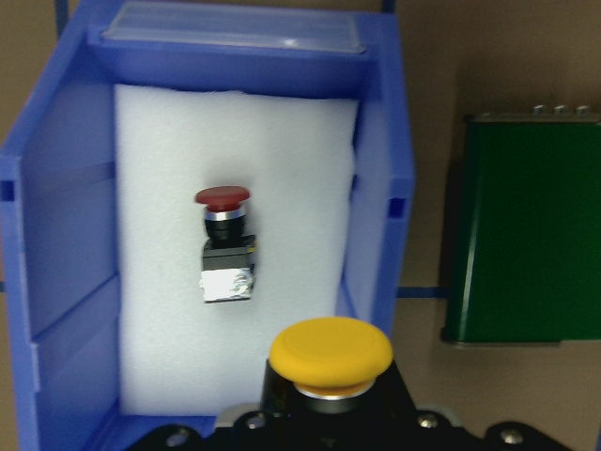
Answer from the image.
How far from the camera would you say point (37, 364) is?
23.1 cm
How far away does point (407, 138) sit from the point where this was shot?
22.4 cm
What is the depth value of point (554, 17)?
32.6 cm
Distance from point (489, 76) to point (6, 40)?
36.3 cm
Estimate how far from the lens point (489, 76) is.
33.5 cm
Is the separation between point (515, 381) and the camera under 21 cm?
no
